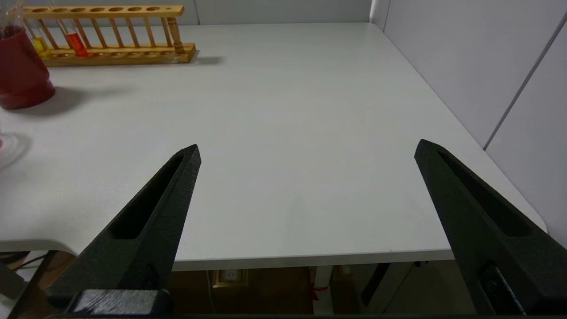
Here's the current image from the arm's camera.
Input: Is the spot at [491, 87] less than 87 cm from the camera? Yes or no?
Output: yes
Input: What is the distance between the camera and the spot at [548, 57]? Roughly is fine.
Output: 30 cm
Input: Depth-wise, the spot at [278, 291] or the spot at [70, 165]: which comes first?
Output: the spot at [70, 165]
